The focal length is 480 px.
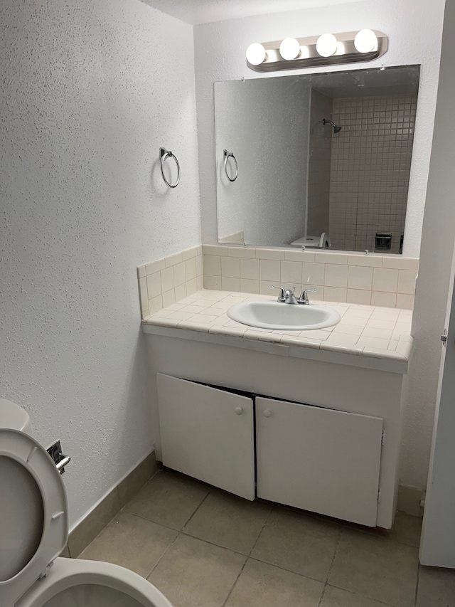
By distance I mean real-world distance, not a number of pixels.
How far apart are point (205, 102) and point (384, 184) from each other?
92 centimetres

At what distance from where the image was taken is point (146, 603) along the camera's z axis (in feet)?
3.88

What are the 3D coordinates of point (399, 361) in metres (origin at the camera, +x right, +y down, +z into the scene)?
(0.58, 0.20, 1.60)

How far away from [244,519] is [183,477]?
0.39 metres

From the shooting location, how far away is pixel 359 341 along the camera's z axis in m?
1.73

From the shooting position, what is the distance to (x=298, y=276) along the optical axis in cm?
226

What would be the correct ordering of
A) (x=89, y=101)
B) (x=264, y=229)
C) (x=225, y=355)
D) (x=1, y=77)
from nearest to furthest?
(x=1, y=77) < (x=89, y=101) < (x=225, y=355) < (x=264, y=229)

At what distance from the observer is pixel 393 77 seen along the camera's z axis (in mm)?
1857

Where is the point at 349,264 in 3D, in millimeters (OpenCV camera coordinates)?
(548, -176, 2135)

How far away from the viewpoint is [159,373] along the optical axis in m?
2.09

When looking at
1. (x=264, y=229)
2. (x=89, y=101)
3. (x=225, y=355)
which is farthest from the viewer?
(x=264, y=229)

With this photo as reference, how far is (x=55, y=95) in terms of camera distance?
148 centimetres

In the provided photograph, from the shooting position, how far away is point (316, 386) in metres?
1.77

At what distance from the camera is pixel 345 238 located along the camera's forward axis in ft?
6.91

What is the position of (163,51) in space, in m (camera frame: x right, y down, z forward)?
(-0.27, -1.05, 1.98)

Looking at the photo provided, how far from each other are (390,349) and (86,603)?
120 cm

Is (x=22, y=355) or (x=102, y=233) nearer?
(x=22, y=355)

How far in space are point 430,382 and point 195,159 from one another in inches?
57.2

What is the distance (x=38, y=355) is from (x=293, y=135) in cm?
141

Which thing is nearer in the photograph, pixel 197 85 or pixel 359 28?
pixel 359 28

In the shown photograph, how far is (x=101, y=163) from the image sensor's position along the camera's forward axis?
1.70 meters

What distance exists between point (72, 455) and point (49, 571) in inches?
20.1
